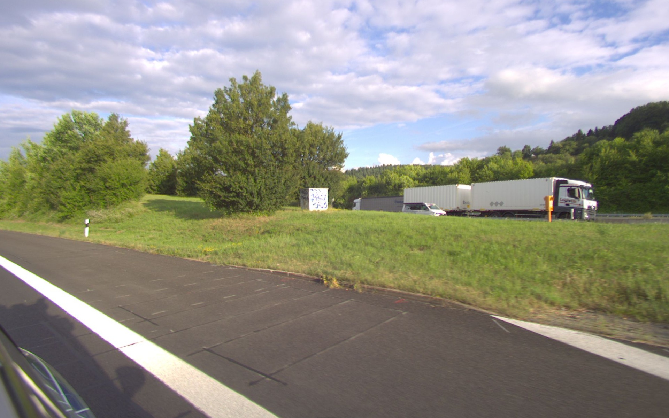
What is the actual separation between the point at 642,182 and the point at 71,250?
238 feet

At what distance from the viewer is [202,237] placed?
669 inches

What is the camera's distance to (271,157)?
59.5 feet

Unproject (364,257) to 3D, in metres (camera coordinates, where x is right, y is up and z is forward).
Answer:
(0.89, -1.20, 8.72)

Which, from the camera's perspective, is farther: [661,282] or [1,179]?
[1,179]

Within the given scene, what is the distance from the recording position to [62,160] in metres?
34.4

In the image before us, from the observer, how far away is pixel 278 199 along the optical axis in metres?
19.0

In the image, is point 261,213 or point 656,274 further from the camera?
point 261,213

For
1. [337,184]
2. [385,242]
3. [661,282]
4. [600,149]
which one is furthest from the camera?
[600,149]

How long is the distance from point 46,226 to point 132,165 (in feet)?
43.3

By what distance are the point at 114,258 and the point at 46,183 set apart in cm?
3042

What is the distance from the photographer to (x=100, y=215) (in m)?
28.3

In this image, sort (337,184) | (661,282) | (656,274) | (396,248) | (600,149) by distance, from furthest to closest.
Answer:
(600,149), (337,184), (396,248), (656,274), (661,282)

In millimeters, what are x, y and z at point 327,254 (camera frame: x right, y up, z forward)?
(-61, -1215, 9300)

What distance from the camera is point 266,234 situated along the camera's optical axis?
1566 centimetres

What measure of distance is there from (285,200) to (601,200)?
192 feet

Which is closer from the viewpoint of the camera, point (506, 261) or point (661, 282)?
point (661, 282)

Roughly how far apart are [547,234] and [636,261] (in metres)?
3.41

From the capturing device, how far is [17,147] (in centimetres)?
6184

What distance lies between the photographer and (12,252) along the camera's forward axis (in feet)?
45.9

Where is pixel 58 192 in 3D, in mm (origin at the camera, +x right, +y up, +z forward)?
(-26581, 1440, 34109)

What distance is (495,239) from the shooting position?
31.2 feet

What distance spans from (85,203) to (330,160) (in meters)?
23.5
